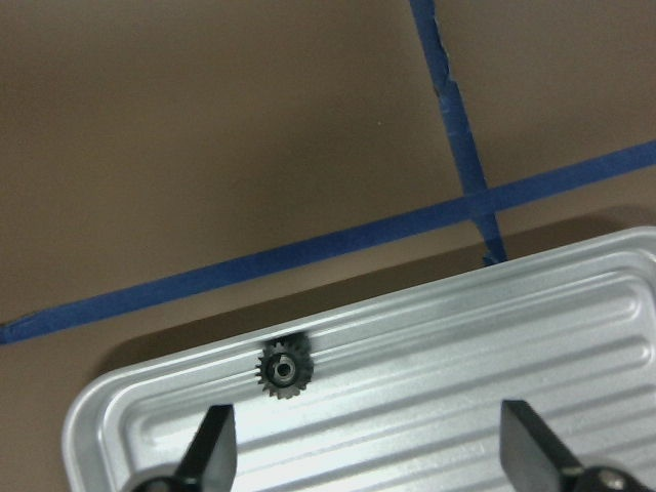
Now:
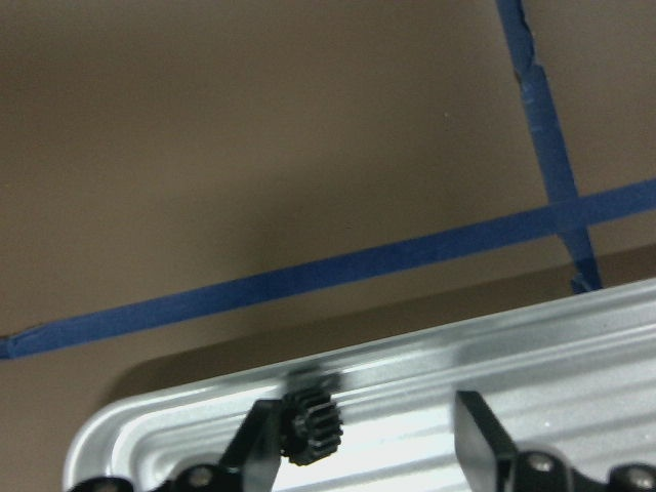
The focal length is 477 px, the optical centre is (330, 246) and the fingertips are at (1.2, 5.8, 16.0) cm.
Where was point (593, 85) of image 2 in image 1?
[497, 98]
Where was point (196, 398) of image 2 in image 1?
[177, 367]
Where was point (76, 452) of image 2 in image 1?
[71, 421]
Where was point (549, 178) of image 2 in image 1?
[464, 174]
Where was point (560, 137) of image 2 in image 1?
[471, 141]
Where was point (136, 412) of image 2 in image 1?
[123, 383]
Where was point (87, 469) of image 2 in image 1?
[81, 435]
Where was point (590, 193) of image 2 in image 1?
[496, 185]
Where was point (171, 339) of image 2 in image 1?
[152, 320]
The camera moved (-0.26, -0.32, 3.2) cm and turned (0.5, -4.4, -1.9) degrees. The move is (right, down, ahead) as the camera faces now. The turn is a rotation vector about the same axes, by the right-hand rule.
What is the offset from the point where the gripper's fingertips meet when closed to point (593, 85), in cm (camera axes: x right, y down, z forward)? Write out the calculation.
Match in image 1: (497, 98)
Lens distortion: small
Without the rotation = (497, 98) rotated by (-0.5, 4.4, 1.9) degrees = (544, 104)
Disparity in x = 544 - 593 = -49 px
Pixels from centre = 544 - 330 = 214 px
Depth = (focal length * move right - pixels from centre * move ahead) / disparity = (477 * (-0.26) - 214 * 3.2) / (-49) = (-124.02 - 684.8) / (-49) = -808.82 / (-49) = 16.5 cm
Right of the camera = (x - centre x) * depth / focal length = (593 - 330) * 16.5 / 477 = 9.1 cm
Down from the camera = (y - centre y) * depth / focal length = (85 - 246) * 16.5 / 477 = -5.6 cm
Offset = (right, down, depth) - fingertips = (9.1, -5.6, 16.5) - (1.2, 5.8, 16.0) = (7.9, -11.4, 0.5) cm
Would the fingertips close on that exact spot? no
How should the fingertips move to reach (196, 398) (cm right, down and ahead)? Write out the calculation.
Match in image 1: (177, 367)
Lens distortion: small
Without the rotation = (177, 367) rotated by (-0.5, 4.4, 1.9) degrees = (212, 364)
Disparity in y = 364 - 398 = -34 px
Pixels from centre = 364 - 246 = 118 px
Depth = (focal length * move down - pixels from centre * move ahead) / disparity = (477 * (-0.32) - 118 * 3.2) / (-34) = (-152.64 - 377.6) / (-34) = -530.24 / (-34) = 15.6 cm
Right of the camera = (x - centre x) * depth / focal length = (196 - 330) * 15.6 / 477 = -4.4 cm
Down from the camera = (y - centre y) * depth / focal length = (398 - 246) * 15.6 / 477 = 5.0 cm
Offset = (right, down, depth) - fingertips = (-4.4, 5.0, 15.6) - (1.2, 5.8, 16.0) = (-5.6, -0.8, -0.4) cm
Would the fingertips close on that exact spot? no
